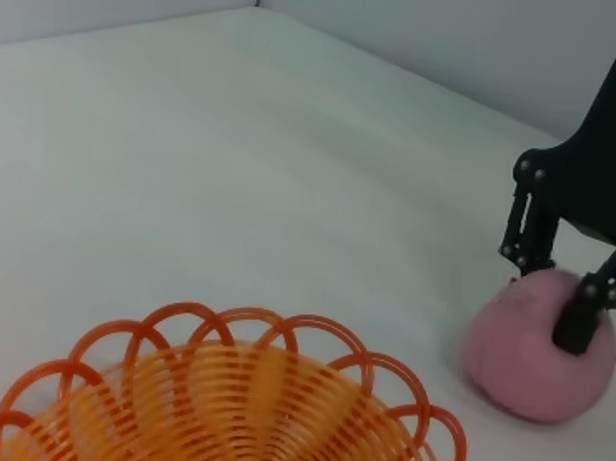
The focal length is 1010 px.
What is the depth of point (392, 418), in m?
0.336
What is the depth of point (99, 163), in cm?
51.3
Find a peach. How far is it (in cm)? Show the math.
Position in the image: (525, 366)
Edges: (493, 299), (595, 401)
Size in pixels = √((595 - 493)² + (401 - 299)²) = 144 px
True size ≈ 5.6 cm
Depth = focal length × true size / size in pixels = 1010 × 5.6 / 144 = 39.3 cm
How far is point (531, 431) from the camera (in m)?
0.414
